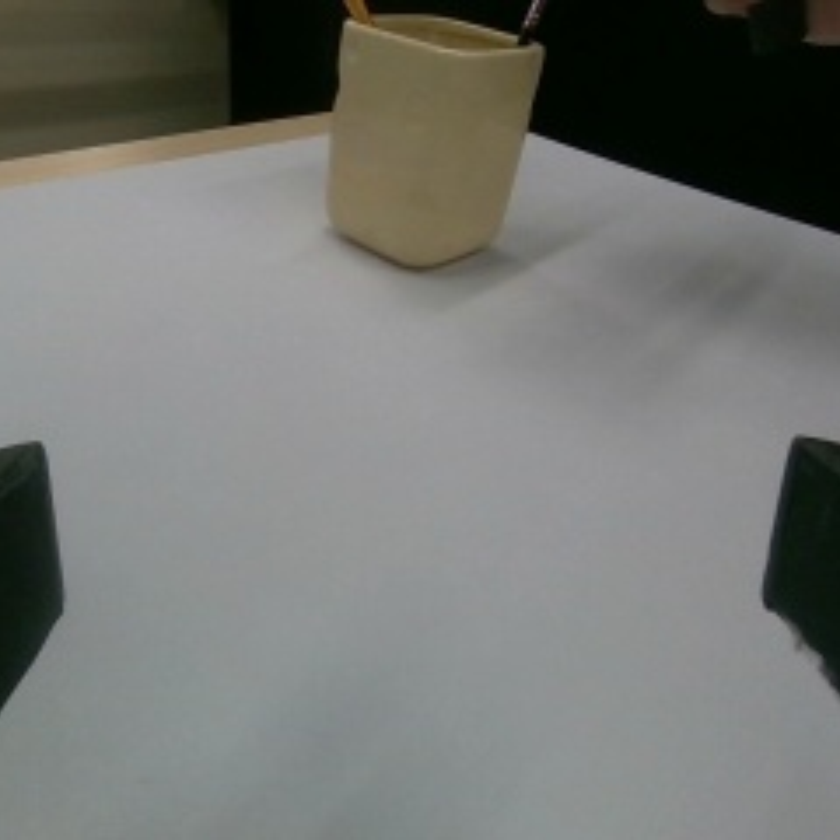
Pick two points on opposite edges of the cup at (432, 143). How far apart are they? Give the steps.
True span ≈ 9.8 cm
Endpoints: (333, 120), (517, 163)
Span in the image = √((517 - 333)² + (163 - 120)²) = 189 px
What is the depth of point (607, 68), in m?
0.873
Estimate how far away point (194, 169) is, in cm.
49.3
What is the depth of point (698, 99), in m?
0.806
